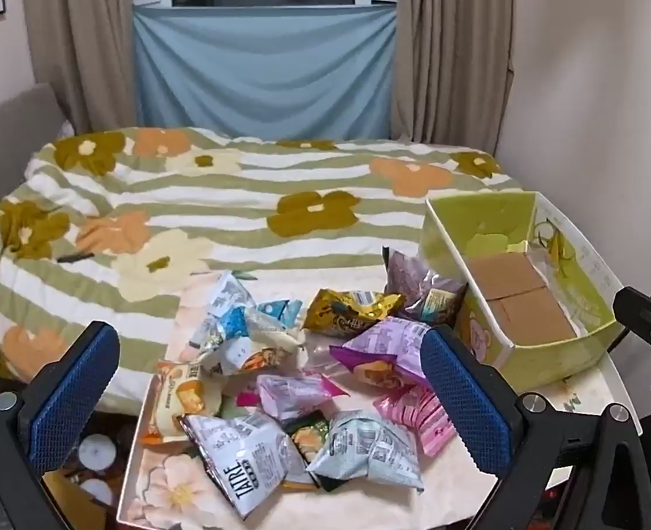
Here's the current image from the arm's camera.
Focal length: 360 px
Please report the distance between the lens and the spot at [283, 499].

Around 31.9 centimeters.

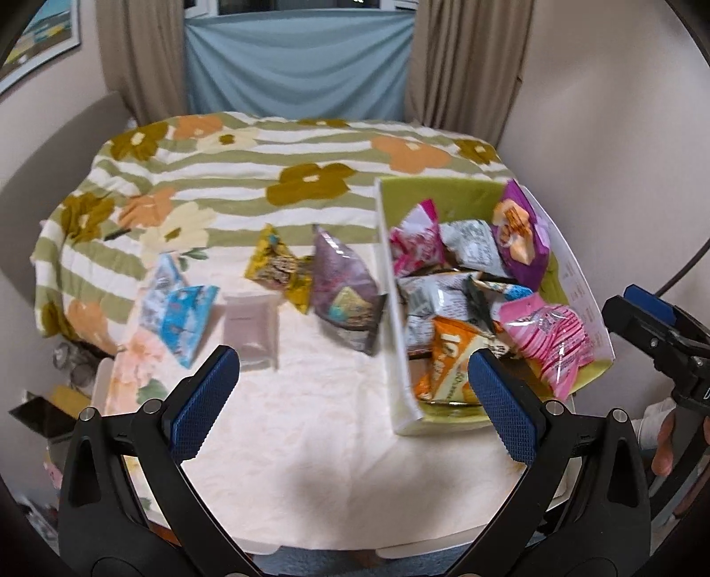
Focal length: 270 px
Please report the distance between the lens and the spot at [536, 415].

Around 6.1 centimeters.

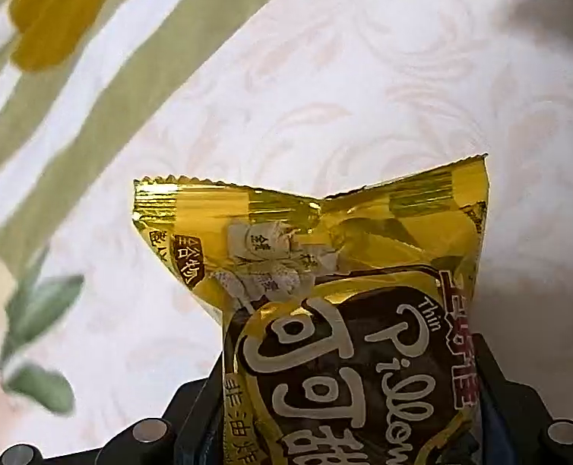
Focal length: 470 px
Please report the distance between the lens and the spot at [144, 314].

Around 14.6 centimeters.

